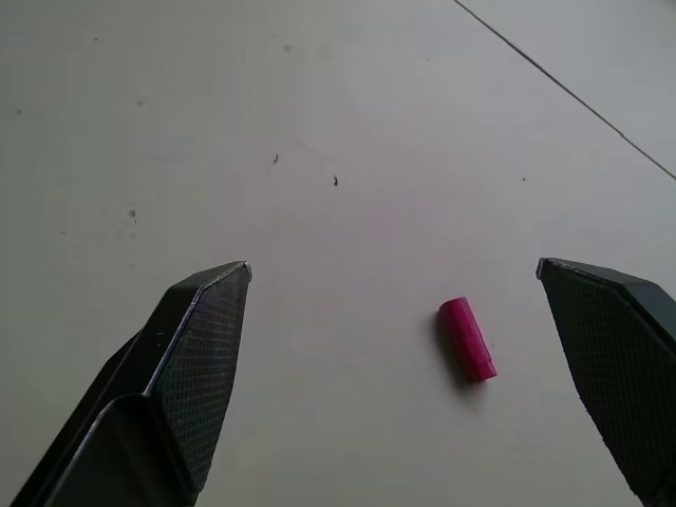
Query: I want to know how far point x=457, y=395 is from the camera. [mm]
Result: 162mm
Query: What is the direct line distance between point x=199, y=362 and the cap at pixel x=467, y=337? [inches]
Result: 4.6in
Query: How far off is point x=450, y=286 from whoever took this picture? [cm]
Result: 18.4cm
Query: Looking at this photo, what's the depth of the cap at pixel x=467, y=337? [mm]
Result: 159mm
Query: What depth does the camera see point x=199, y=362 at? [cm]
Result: 7.0cm
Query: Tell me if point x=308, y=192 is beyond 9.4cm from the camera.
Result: Yes
